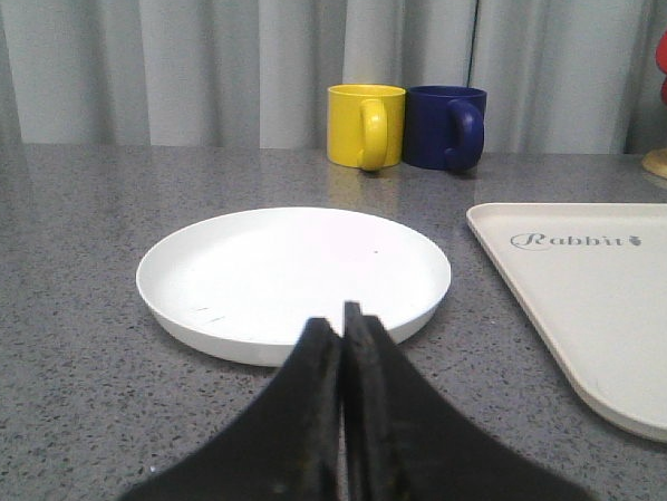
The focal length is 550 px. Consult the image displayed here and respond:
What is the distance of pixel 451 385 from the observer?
0.843 feet

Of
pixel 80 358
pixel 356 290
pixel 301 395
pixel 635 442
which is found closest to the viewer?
pixel 301 395

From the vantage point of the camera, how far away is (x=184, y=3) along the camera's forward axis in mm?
623

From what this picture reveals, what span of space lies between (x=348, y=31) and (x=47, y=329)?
1.591 feet

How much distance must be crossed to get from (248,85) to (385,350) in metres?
0.630

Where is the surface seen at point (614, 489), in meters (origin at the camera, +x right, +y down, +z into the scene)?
(0.103, 0.087, 0.204)

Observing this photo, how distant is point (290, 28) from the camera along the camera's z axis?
62.9 cm

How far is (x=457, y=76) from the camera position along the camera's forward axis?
656 millimetres

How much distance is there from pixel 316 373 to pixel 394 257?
0.289 metres

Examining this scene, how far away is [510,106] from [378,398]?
2.188 ft

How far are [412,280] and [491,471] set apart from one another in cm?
28.5

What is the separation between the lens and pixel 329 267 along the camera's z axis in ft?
1.219

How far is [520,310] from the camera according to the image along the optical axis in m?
0.320

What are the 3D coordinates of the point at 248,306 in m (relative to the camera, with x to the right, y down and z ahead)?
(-0.050, 0.032, 0.321)

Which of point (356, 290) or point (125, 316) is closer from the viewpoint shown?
point (125, 316)

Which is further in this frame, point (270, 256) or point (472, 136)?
point (472, 136)

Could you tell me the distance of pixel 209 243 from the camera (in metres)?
0.385

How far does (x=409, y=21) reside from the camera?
2.154ft

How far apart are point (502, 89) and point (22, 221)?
0.538 m

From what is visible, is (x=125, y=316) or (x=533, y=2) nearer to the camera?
(x=125, y=316)

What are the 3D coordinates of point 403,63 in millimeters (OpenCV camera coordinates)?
(88, -235, 678)

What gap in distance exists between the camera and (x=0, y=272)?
35.7cm

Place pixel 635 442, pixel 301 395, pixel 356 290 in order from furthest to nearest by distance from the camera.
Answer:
pixel 356 290 → pixel 635 442 → pixel 301 395
